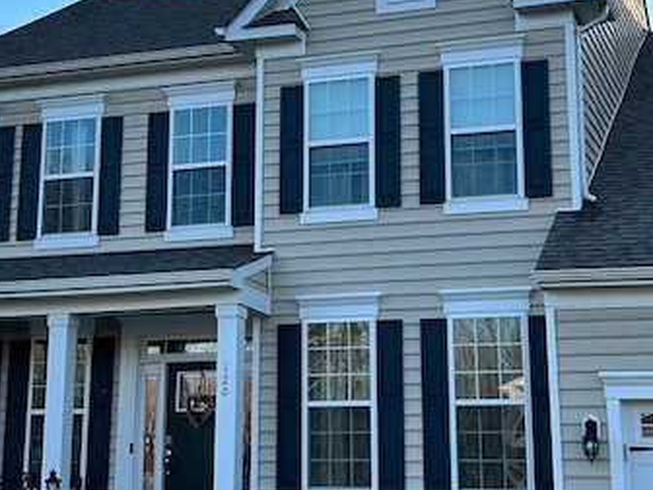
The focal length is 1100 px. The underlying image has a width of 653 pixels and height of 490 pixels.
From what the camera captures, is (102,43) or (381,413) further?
(102,43)

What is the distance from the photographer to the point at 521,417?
37.8 ft

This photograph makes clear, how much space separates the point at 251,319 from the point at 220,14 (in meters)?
4.95

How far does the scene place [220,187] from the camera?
45.3 feet

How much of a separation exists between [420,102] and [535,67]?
1370 mm

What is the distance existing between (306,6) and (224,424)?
199 inches

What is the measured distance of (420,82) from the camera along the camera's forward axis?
12.6 meters

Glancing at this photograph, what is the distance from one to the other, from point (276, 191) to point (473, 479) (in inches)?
159

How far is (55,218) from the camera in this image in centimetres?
1453

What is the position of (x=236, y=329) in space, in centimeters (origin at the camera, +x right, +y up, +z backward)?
(-100, -93, -1220)

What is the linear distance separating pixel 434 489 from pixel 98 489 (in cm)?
454

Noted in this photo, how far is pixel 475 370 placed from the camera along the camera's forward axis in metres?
11.8

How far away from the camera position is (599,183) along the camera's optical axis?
12173 mm

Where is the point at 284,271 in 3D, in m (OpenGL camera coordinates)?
(-0.49, -0.30, -12.85)

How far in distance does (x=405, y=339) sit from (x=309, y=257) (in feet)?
4.99

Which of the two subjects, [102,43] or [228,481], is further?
[102,43]

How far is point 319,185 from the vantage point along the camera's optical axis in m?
12.9

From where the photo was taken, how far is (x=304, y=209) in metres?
12.9

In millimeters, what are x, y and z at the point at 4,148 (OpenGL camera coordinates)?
(-4359, 1309, -14945)

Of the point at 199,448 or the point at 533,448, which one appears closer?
the point at 533,448

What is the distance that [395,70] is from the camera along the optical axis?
502 inches
